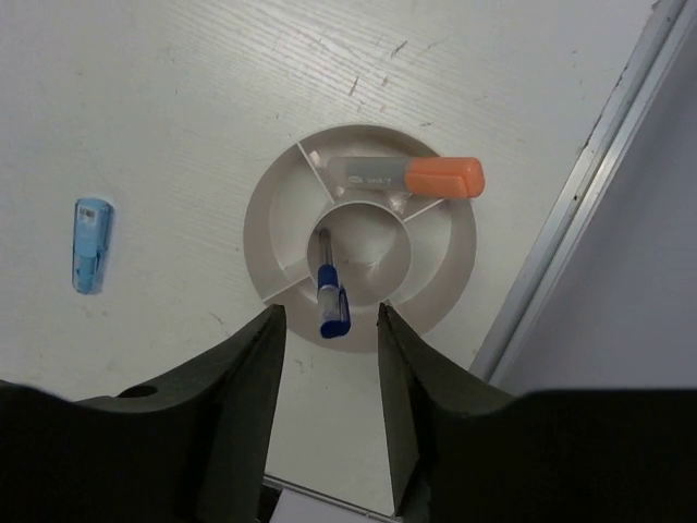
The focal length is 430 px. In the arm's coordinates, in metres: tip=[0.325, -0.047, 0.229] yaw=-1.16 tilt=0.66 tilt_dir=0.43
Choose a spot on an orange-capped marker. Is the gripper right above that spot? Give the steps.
Orange-capped marker: pixel (437, 177)
Where the gripper would land: (346, 230)
Error right in the image ≈ 0.054 m
Error up in the image ≈ 0.045 m
Image right, in the arm's axes = (cos(yaw), sin(yaw)) = (cos(-1.16), sin(-1.16)) = (0.399, -0.917)
Image up, in the arm's axes = (-sin(yaw), cos(yaw)) = (0.917, 0.399)
Move = error right × image right + error up × image up = 0.054 × (0.399, -0.917) + 0.045 × (0.917, 0.399) = (0.063, -0.032) m
New position = tip + move = (0.325, -0.047) + (0.063, -0.032) = (0.388, -0.079) m
Distance to move = √(0.063² + (-0.032)²) = 0.071 m
Lined up (within 0.02 m)? 0.071 ≥ 0.02, so no
